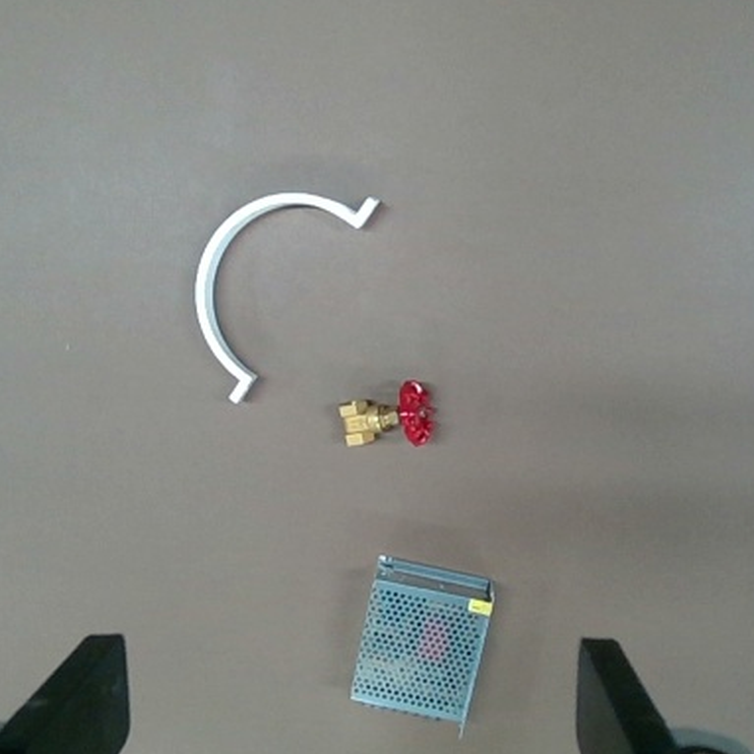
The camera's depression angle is 82 deg.
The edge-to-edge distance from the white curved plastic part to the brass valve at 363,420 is 7.0 centimeters.
